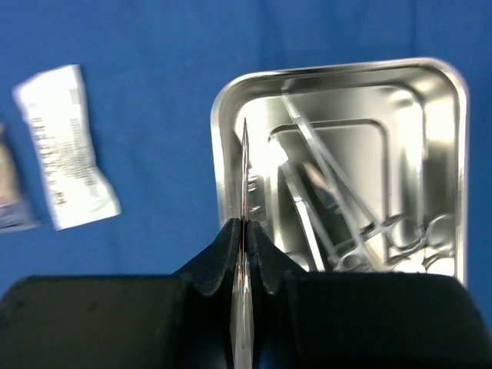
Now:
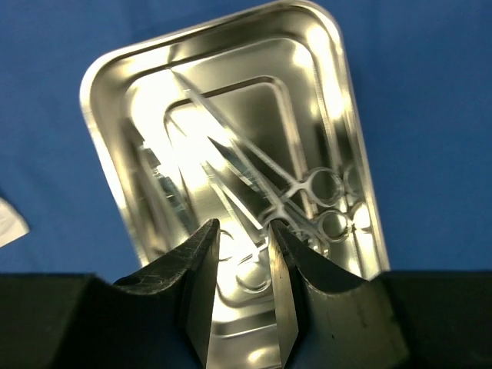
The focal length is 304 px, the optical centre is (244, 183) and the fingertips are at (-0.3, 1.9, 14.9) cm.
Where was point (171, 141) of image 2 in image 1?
[271, 160]
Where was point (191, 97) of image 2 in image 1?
[298, 124]
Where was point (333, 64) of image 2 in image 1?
[453, 125]
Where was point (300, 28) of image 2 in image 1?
[421, 83]
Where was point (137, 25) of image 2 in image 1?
[267, 51]
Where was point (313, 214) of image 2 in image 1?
[388, 258]
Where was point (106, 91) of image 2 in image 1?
[229, 106]
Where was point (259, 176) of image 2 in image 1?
[345, 210]
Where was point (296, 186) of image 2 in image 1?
[378, 228]
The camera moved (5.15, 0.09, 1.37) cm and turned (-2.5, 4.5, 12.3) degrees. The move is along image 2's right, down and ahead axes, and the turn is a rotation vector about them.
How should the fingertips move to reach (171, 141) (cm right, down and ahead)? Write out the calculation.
Same point in image 1: (271, 160)
Lens distortion: small
Corrected for the turn = (271, 160) rotated by (2.5, -4.5, -12.3) degrees = (240, 144)
Disparity in x = 240 - 171 = 69 px
Pixels from centre = 240 - 244 = -4 px
Depth = (focal length * move right - pixels from centre * move ahead) / disparity = (304 * 5.15 - (-4) * 1.37) / 69 = (1565.6 - (-5.48)) / 69 = 1571.08 / 69 = 22.8 cm
Right of the camera = (x - centre x) * depth / focal length = (171 - 244) * 22.8 / 304 = -5.5 cm
Down from the camera = (y - centre y) * depth / focal length = (141 - 183) * 22.8 / 304 = -3.1 cm
From the fingertips = (right, down, depth) - fingertips = (-5.5, -3.1, 22.8) - (-0.3, 1.9, 14.9) = (-5.2, -5.0, 7.9) cm
Between the fingers? no
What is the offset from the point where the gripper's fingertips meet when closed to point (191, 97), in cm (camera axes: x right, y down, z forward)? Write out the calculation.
Same point in image 1: (298, 124)
Lens distortion: small
Corrected for the turn = (298, 124) rotated by (2.5, -4.5, -12.3) degrees = (259, 103)
Disparity in x = 259 - 191 = 68 px
Pixels from centre = 259 - 244 = 15 px
Depth = (focal length * move right - pixels from centre * move ahead) / disparity = (304 * 5.15 - 15 * 1.37) / 68 = (1565.6 - 20.55) / 68 = 1545.05 / 68 = 22.7 cm
Right of the camera = (x - centre x) * depth / focal length = (191 - 244) * 22.7 / 304 = -4.0 cm
Down from the camera = (y - centre y) * depth / focal length = (97 - 183) * 22.7 / 304 = -6.4 cm
From the fingertips = (right, down, depth) - fingertips = (-4.0, -6.4, 22.7) - (-0.3, 1.9, 14.9) = (-3.7, -8.3, 7.8) cm
Between the fingers? no
